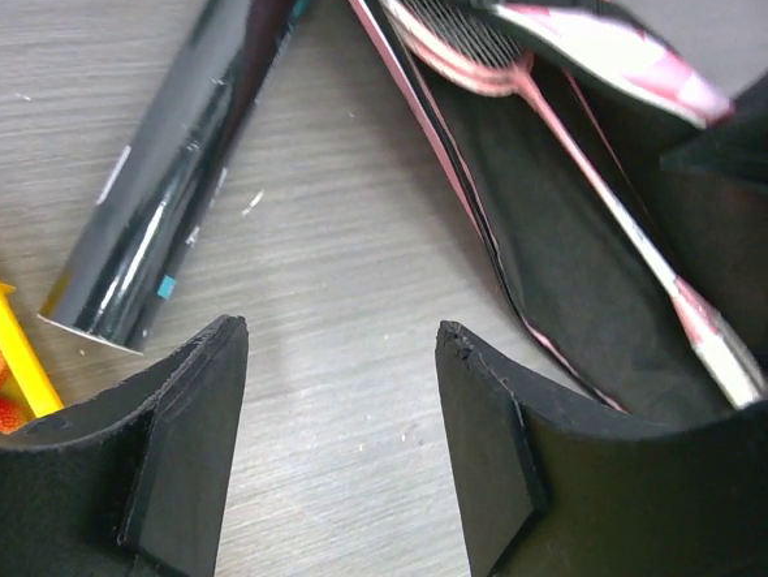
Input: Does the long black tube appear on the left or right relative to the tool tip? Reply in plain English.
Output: To grasp the long black tube, the jaws have to slide left.
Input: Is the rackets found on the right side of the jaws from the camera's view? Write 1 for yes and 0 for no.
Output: 1
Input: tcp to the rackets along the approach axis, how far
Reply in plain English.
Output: Counting only the direction the gripper points, the rackets is ahead of the jaw tips by 24.5 centimetres.
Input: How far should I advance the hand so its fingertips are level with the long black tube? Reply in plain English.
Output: The approach-axis offset between the TCP and the long black tube is 18.0 centimetres.
